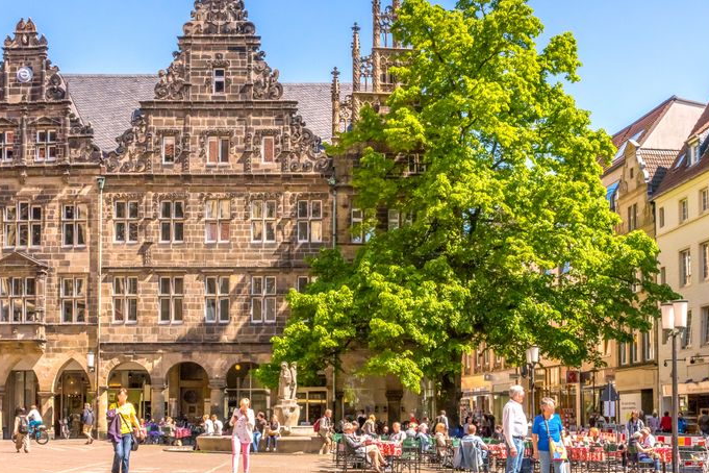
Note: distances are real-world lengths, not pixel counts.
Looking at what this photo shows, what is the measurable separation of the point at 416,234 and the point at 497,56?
6.16 m

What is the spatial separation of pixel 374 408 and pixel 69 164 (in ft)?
53.5

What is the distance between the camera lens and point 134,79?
61695mm

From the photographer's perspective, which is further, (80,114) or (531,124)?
(80,114)

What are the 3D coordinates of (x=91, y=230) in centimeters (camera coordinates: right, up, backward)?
(-1092, 24, -5578)

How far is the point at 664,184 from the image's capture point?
56.0 metres

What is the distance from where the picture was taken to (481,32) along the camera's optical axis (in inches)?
1656

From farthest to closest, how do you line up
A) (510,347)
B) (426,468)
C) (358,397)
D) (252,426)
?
(358,397) > (510,347) > (426,468) > (252,426)

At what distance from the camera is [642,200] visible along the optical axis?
58.6m

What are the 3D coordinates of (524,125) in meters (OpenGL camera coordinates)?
(5.42, 3.54, -42.81)

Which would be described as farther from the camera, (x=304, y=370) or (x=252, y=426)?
(x=304, y=370)

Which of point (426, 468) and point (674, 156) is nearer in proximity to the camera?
point (426, 468)

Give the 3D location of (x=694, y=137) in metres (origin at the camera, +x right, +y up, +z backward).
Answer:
(13.69, 4.00, -53.81)

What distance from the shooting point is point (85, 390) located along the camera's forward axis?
189 ft

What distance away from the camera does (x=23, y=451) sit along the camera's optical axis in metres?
40.7

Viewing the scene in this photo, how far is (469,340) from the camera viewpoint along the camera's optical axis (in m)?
41.8

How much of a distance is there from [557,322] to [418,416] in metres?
8.97

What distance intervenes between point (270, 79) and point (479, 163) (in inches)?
661

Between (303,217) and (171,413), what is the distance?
9783 mm

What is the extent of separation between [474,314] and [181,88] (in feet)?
66.5

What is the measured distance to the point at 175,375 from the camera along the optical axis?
5704cm

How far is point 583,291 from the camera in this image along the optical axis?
41.4 m

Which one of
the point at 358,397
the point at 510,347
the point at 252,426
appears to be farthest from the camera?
the point at 358,397
